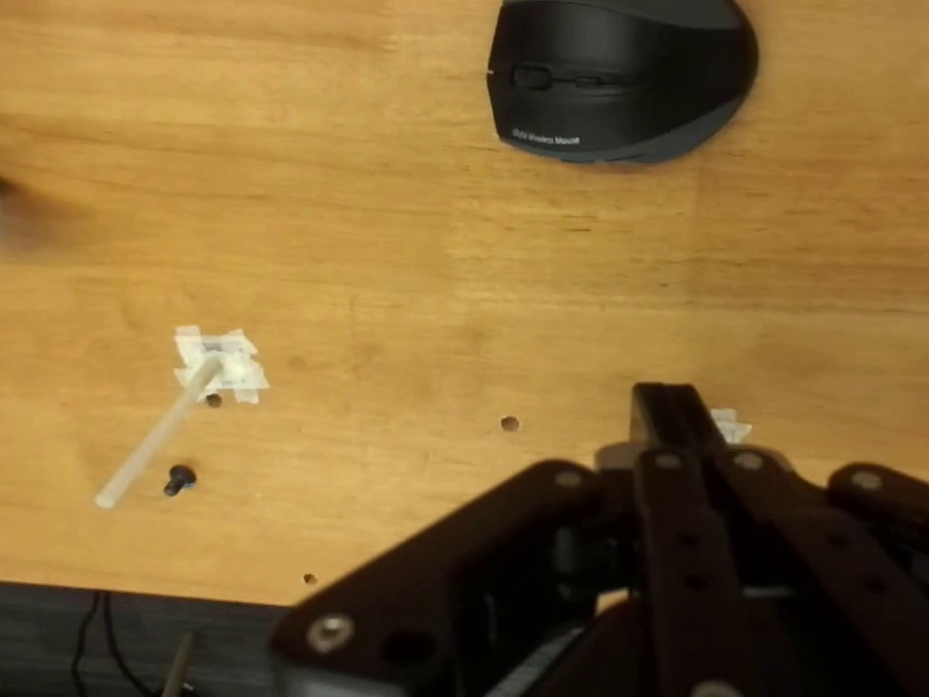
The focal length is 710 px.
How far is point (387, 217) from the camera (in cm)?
32.5
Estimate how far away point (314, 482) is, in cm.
40.2
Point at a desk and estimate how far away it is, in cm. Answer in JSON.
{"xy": [829, 251], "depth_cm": 31.5}
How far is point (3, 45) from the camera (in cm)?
30.3
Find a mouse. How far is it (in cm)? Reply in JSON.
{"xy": [622, 82], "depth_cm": 25.6}
